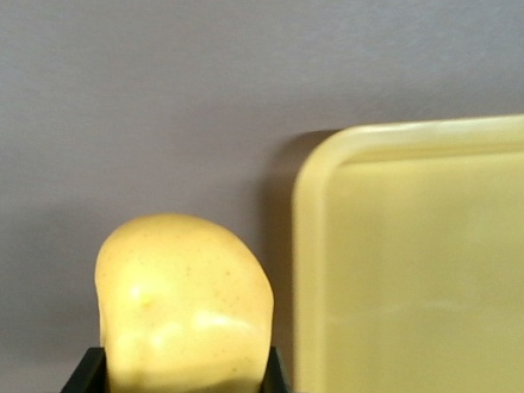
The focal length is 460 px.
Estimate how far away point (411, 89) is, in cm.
23.8
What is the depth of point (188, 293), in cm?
13.0
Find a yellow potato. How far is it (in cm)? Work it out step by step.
Location: (179, 343)
Endpoints: (103, 355), (269, 346)
Span in pixels = sqrt((269 - 103)^2 + (355 - 346)^2) = 166 px
True span: about 5.0 cm
Distance = focal length * true span / span in pixels = 460 * 5.0 / 166 = 13.9 cm
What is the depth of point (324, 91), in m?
0.23
